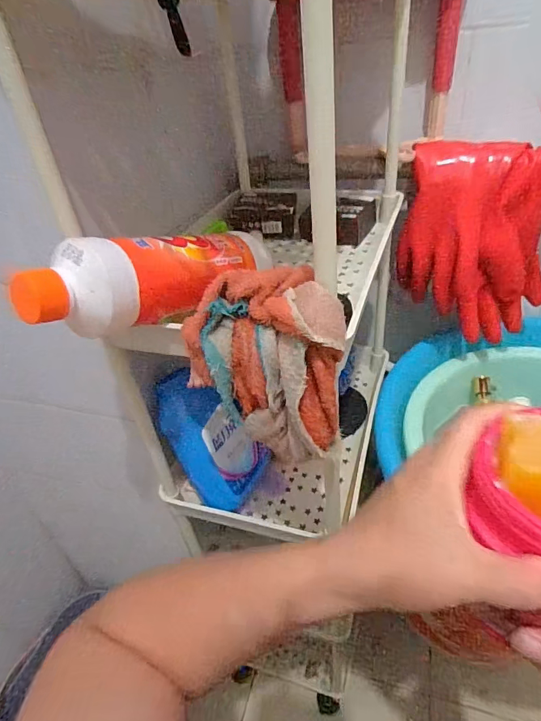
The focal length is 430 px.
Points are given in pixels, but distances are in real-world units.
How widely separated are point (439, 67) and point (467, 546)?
527mm

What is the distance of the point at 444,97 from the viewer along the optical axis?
51.3 centimetres

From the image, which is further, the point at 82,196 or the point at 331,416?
the point at 82,196

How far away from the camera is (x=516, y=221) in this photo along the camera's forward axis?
50.5 cm

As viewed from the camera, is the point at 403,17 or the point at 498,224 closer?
the point at 403,17

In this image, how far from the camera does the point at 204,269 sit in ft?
1.055

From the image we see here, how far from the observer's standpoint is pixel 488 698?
0.728 metres

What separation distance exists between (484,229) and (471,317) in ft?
0.368

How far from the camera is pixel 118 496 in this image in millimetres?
488

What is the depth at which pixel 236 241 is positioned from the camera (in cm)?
36.4

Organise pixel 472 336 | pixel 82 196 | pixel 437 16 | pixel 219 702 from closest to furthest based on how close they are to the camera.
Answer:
pixel 82 196, pixel 437 16, pixel 472 336, pixel 219 702

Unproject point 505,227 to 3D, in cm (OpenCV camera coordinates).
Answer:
(27.4, -15.5, 50.7)

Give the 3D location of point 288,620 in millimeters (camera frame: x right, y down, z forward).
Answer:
(10, 148, 247)

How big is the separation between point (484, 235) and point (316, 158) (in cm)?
37.3

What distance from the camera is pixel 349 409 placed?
24.50 inches

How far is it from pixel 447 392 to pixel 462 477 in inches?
16.72

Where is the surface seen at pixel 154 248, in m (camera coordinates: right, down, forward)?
(-0.078, -0.075, 0.291)

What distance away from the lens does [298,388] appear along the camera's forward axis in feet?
0.851

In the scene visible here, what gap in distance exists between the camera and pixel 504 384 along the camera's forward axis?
0.629 meters

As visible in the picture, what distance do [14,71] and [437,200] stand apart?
1.393ft

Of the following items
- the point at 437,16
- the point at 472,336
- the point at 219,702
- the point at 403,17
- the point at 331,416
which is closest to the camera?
the point at 331,416

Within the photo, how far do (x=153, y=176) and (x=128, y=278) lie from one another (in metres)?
0.186

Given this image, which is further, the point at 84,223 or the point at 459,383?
the point at 459,383
